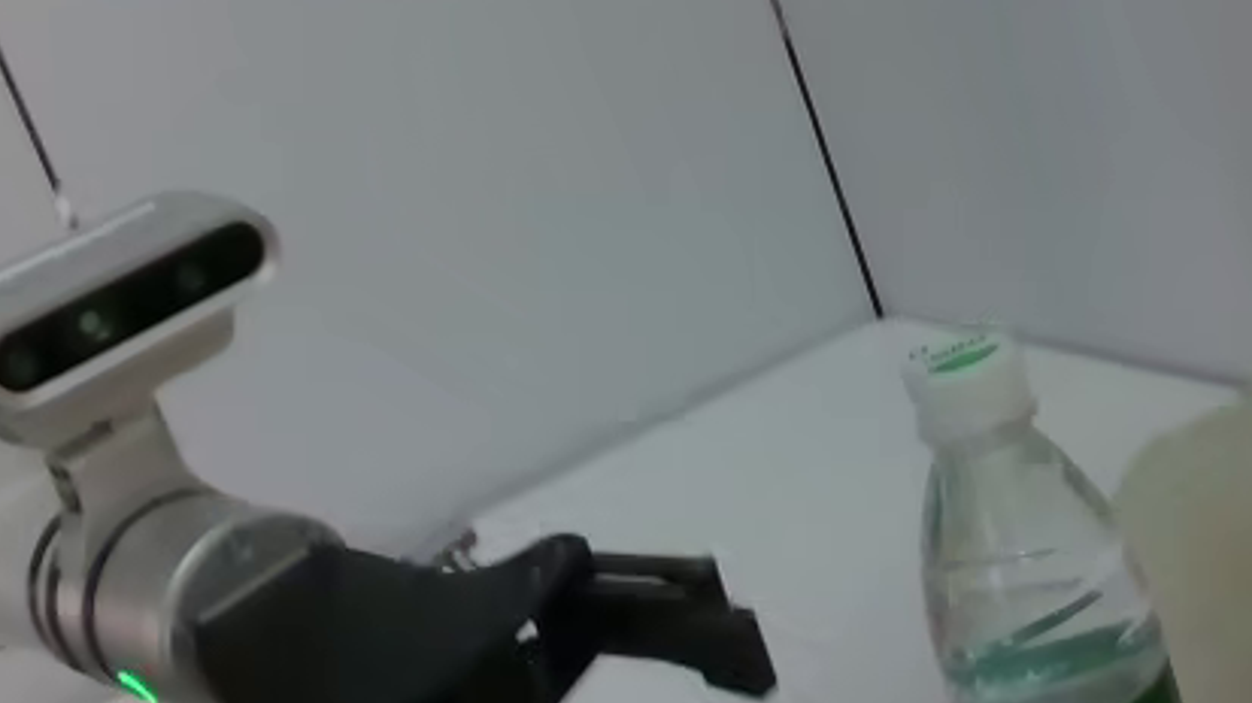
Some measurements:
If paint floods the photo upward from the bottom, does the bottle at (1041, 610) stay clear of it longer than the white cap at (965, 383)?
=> no
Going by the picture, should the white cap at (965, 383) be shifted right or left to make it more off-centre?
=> right
